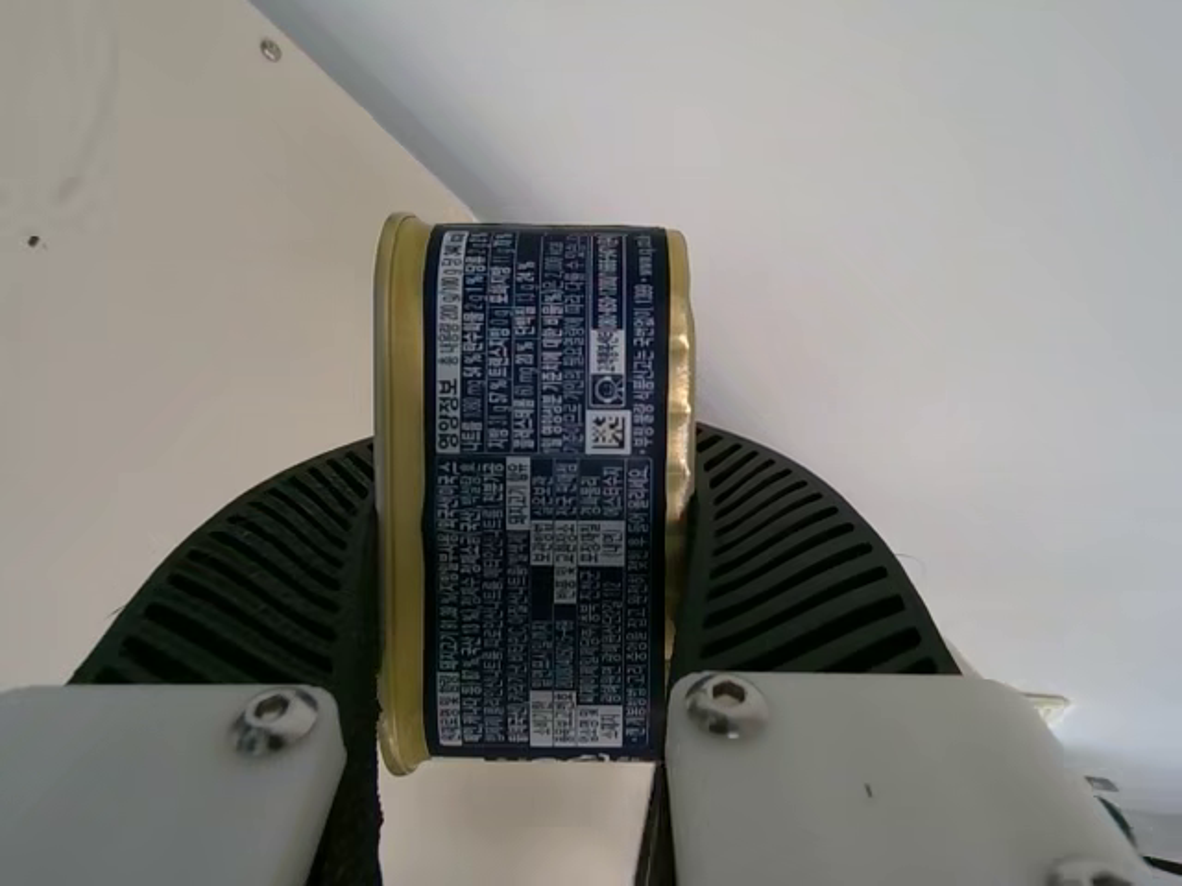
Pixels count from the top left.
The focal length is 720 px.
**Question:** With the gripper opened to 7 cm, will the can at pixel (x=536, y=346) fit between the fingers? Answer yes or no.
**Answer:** yes

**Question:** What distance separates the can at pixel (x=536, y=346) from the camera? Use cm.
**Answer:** The can at pixel (x=536, y=346) sits about 10.5 cm away.

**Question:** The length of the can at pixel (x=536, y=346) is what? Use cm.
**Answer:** Roughly 8.0 cm.

